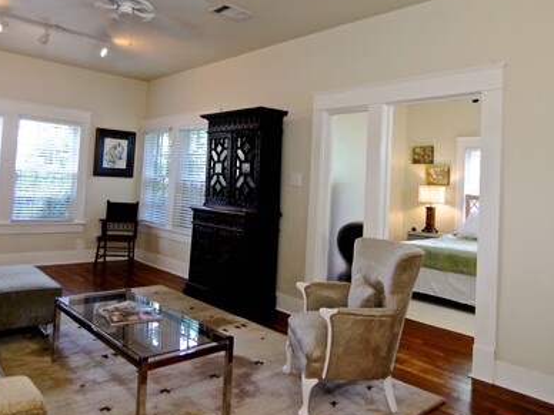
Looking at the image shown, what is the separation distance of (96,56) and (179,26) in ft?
6.36

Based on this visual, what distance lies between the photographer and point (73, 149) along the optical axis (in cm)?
643

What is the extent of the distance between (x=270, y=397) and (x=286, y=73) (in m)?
3.35

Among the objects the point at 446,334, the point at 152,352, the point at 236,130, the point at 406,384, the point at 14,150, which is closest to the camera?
the point at 152,352

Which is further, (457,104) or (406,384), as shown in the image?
(457,104)

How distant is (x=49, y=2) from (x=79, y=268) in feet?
11.4

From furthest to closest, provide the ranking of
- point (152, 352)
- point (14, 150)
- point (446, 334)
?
1. point (14, 150)
2. point (446, 334)
3. point (152, 352)

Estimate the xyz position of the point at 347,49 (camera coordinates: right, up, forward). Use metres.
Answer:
(0.66, 1.49, 4.10)

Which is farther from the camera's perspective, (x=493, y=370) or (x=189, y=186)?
(x=189, y=186)

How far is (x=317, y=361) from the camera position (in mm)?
2401

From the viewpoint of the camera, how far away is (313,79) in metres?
4.40

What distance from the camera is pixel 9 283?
329cm

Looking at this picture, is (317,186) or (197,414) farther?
(317,186)

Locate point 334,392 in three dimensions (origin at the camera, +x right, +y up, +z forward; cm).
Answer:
(36, -116, 269)

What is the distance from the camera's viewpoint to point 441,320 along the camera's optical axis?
4.38m

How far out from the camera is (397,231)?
24.1ft

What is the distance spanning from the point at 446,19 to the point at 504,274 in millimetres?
1993

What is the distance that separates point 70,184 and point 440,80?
537 cm

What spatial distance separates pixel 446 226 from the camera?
7.00 meters

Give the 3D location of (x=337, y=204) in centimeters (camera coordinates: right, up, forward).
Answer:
(72, 3, 520)

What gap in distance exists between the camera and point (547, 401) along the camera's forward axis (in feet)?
9.10

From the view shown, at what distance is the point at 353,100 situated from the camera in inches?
158

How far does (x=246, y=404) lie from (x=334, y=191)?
10.2ft
